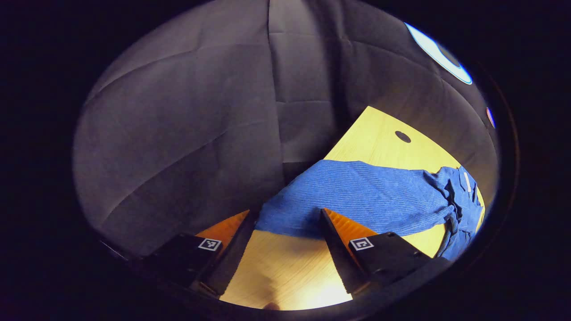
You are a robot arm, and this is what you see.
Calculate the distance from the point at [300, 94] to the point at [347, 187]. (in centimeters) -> Best guess: 49.5 centimeters.
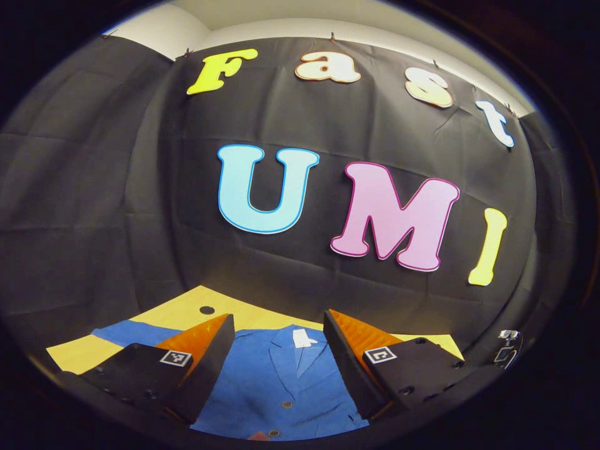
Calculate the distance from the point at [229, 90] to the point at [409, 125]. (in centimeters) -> Best guess: 67.0 centimeters.
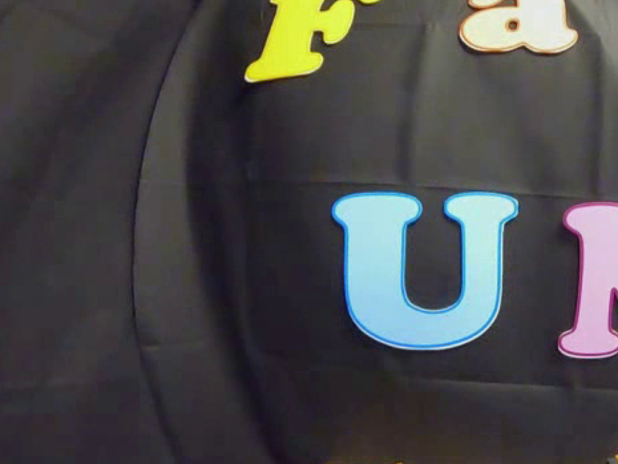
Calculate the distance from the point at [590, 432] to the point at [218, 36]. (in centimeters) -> Best guess: 139.1 centimeters.
